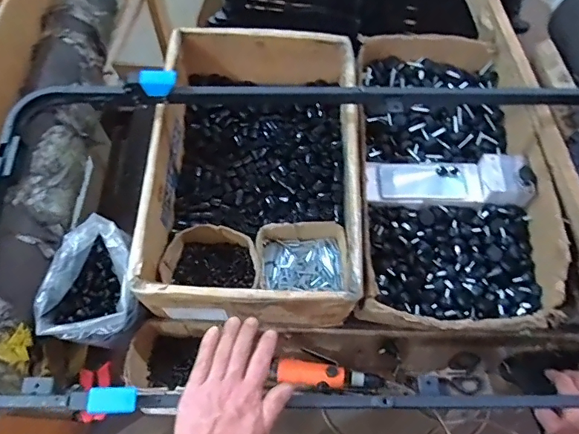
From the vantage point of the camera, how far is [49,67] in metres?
0.816

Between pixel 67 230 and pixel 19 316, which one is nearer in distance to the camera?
pixel 19 316

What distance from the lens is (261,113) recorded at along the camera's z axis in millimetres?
974

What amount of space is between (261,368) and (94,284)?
0.354 m

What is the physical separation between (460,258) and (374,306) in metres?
0.212

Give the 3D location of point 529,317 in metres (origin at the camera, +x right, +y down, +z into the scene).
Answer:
(0.358, 0.150, 0.682)

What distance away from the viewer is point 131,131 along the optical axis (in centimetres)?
101.7

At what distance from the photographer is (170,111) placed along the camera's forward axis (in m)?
0.862

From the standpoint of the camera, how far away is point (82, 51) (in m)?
0.857

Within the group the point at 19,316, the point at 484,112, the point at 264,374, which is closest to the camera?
the point at 264,374

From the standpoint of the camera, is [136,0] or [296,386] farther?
[136,0]

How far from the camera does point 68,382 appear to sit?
2.599 ft

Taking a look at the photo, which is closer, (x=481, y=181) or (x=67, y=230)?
(x=67, y=230)

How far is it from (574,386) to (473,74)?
2.181ft

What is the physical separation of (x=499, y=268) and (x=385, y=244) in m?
0.204

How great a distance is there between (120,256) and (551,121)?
30.38 inches

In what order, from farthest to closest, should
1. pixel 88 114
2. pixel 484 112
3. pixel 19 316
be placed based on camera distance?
pixel 484 112 → pixel 88 114 → pixel 19 316

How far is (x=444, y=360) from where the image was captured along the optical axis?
0.834 metres

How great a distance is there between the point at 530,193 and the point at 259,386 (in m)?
0.573

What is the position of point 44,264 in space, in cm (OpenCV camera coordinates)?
(-37.7, 7.3, 70.4)

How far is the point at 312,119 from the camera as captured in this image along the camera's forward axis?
963mm

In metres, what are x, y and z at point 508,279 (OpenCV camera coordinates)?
(0.387, 0.110, 0.809)

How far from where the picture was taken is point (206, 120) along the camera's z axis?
0.943 meters
